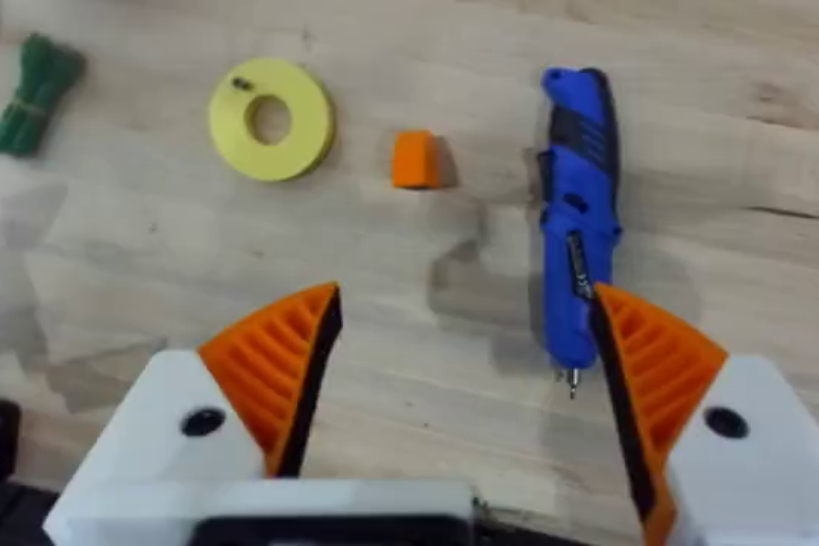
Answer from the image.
Width-wise, the yellow disc comes in at 87mm.
Measured from the camera, the yellow disc is 403mm away.
